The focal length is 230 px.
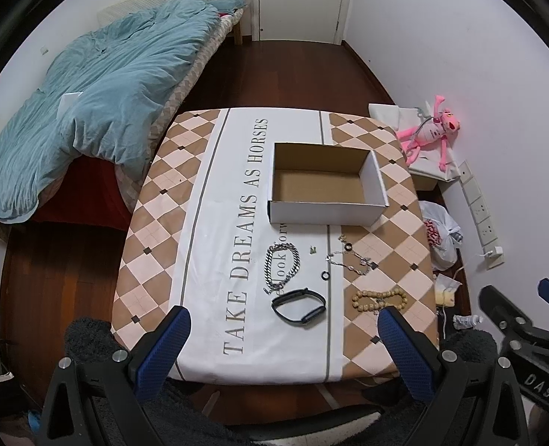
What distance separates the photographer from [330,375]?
26.9cm

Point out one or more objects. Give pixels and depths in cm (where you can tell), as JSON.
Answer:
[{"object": "cloth-covered table", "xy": [206, 248], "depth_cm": 35.7}, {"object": "tiny earring", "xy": [312, 249], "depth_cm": 35.8}, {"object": "black band", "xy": [299, 306]}, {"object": "blue duvet", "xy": [94, 99]}, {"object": "silver chain", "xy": [281, 265]}, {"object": "wooden bead bracelet", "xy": [379, 300]}]

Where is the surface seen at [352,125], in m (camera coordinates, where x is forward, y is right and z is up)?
(0.503, 0.189, 0.244)

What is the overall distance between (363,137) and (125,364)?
56.0cm

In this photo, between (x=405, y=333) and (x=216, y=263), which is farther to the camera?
(x=216, y=263)

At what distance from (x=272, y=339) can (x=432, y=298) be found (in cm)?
28.5

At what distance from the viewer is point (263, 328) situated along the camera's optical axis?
302 millimetres

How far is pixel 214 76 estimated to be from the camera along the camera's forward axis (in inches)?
56.70

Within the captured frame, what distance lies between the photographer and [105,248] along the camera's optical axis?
2.736ft

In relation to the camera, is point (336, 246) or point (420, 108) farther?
point (420, 108)

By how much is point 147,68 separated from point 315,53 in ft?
6.093

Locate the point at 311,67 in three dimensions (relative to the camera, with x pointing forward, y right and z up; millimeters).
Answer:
(1524, 283, 1275)

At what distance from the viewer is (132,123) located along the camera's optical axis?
15.75 inches

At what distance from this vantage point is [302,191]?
0.406 metres

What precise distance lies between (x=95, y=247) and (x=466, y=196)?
1660mm

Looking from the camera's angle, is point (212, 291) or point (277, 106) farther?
point (277, 106)

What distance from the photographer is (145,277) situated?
332mm

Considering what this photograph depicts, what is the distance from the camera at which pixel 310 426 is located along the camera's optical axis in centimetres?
25.6
